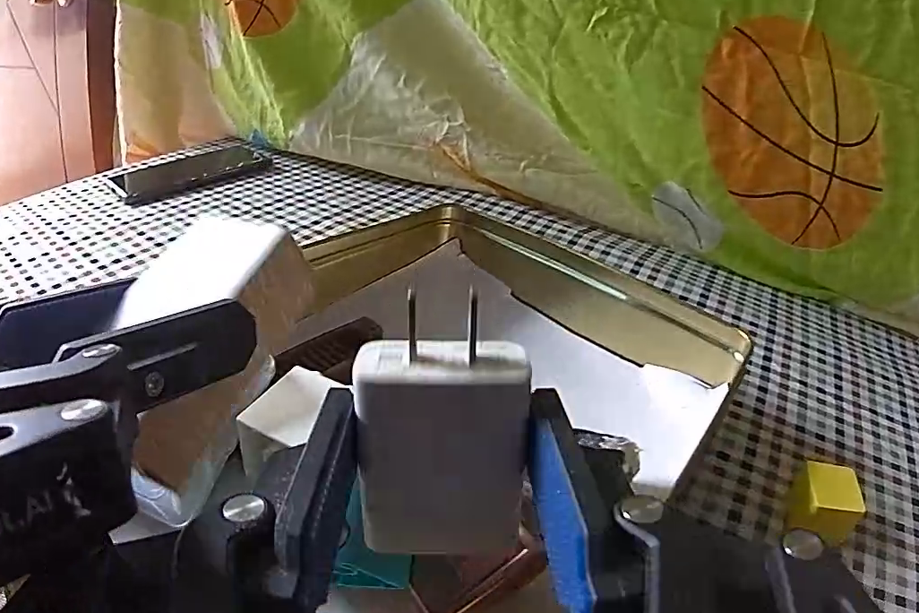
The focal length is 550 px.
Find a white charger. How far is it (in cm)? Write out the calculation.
Location: (443, 410)
Opposite edges: (357, 421), (528, 421)
Span in pixels = 528 - 357 = 171 px
True span ~ 3.4 cm
Distance = focal length * true span / span in pixels = 550 * 3.4 / 171 = 10.9 cm
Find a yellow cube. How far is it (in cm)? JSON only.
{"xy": [827, 504], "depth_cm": 16.5}
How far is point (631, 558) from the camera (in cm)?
6.8
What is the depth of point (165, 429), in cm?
11.2
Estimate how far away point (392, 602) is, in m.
0.148
